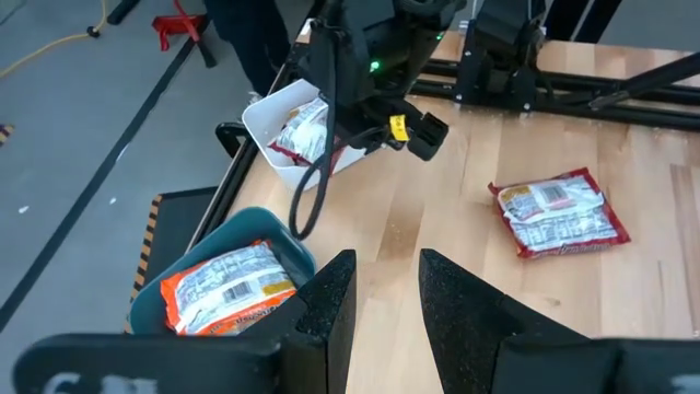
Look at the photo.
the point at (x=158, y=198) camera range ... 1.58 meters
teal bin (x, y) ... (x=164, y=274)
the orange packet at (x=223, y=287) camera depth ... 0.40 meters
